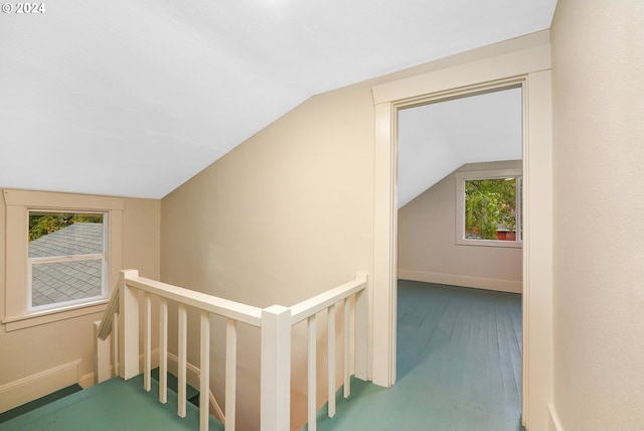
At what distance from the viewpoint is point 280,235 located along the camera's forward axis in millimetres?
2268

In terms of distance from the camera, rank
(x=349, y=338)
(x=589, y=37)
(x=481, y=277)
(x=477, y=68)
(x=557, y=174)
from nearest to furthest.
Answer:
(x=589, y=37) → (x=557, y=174) → (x=477, y=68) → (x=349, y=338) → (x=481, y=277)

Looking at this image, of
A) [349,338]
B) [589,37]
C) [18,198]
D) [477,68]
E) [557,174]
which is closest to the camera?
[589,37]

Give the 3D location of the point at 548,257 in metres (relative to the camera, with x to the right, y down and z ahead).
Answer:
(1.07, 0.20, 1.32)

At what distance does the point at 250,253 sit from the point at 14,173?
75.7 inches

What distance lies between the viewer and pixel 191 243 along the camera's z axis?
3133mm

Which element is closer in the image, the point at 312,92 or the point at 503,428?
the point at 503,428

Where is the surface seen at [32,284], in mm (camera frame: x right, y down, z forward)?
(-2830, 674, 2729)

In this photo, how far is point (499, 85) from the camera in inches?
58.7

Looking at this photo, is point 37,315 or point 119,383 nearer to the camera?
point 119,383

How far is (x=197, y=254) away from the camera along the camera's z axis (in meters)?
3.04

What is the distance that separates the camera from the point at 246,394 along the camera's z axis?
8.51 ft

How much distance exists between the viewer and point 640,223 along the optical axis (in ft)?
1.95

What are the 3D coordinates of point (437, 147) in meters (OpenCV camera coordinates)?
(1.37, -0.81, 3.32)

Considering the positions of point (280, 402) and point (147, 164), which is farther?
point (147, 164)

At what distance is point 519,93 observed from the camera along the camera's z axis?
2191 mm

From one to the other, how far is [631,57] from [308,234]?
68.4 inches

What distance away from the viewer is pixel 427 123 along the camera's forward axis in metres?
2.69

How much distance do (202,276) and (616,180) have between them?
3120 mm

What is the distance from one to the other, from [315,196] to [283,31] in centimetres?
103

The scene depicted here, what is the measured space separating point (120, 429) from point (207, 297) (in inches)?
31.7

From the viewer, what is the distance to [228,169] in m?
2.69

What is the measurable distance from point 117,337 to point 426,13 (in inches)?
107
